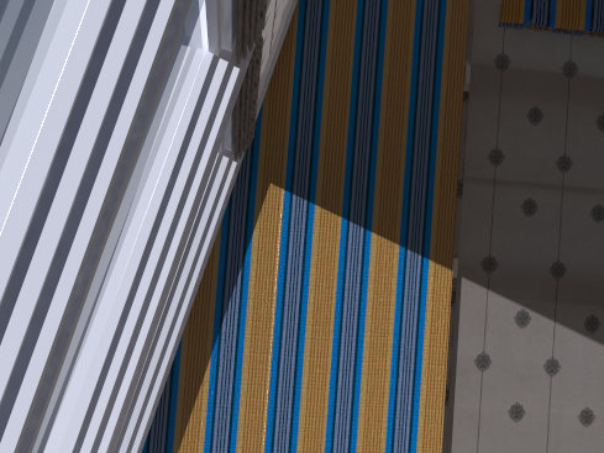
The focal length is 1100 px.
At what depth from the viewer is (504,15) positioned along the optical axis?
4838mm

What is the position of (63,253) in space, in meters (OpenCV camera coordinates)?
(-0.34, 0.04, 1.61)

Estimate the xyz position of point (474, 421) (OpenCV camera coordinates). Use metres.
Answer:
(0.75, 0.84, 4.66)

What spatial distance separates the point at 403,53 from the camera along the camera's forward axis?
4820mm

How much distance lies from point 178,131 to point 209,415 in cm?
176

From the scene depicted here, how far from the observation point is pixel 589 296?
15.6ft

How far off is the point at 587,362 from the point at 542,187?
0.80m

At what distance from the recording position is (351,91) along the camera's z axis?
4.78 metres

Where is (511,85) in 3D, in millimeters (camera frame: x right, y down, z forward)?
(930, -621, 4869)

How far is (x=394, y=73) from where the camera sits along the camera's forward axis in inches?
189

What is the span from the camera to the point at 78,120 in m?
1.63

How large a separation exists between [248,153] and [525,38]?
1.34 m

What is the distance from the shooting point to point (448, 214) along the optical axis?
4742 mm

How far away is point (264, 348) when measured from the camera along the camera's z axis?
4.61 metres

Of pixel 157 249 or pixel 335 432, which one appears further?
pixel 335 432

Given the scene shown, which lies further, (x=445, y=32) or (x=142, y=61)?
(x=445, y=32)

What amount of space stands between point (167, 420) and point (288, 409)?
0.51 metres

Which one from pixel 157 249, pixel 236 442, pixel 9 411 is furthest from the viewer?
pixel 236 442

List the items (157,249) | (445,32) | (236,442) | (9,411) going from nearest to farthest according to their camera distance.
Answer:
(9,411), (157,249), (236,442), (445,32)

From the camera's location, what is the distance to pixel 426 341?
466 centimetres

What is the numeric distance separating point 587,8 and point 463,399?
1810 millimetres

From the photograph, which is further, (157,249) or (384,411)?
(384,411)

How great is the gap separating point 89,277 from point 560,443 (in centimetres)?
347
